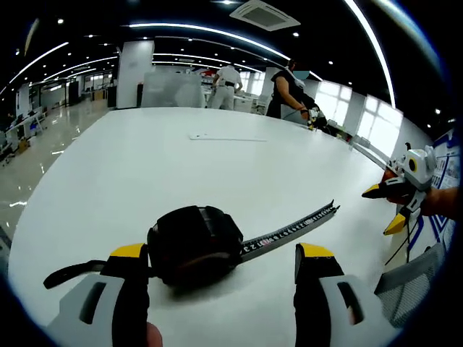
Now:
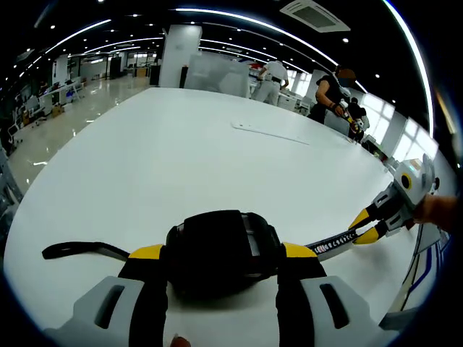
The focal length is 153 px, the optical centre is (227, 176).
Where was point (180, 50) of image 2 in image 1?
[134, 68]
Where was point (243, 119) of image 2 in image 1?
[201, 129]
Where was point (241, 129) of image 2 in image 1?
[201, 139]
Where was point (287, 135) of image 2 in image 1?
[246, 137]
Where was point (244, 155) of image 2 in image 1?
[207, 164]
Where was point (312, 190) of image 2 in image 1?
[277, 183]
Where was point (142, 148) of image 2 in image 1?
[112, 174]
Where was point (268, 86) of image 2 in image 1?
[222, 91]
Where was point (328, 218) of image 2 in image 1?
[297, 206]
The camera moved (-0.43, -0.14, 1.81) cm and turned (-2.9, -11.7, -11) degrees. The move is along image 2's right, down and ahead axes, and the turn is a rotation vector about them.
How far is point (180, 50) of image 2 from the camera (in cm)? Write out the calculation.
Same point in image 1: (134, 68)
Lens distortion: too large to triangulate
Depth by eye ≈ 316.4 cm
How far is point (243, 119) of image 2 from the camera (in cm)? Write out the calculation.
Same point in image 1: (201, 129)
Lens distortion: small
With the camera's turn undone = (201, 129) rotated by (2.9, 11.7, 11) degrees = (242, 120)
Disparity in x = 242 − 243 = -1 px, too small to triangulate
Depth by eye ≈ 53.6 cm
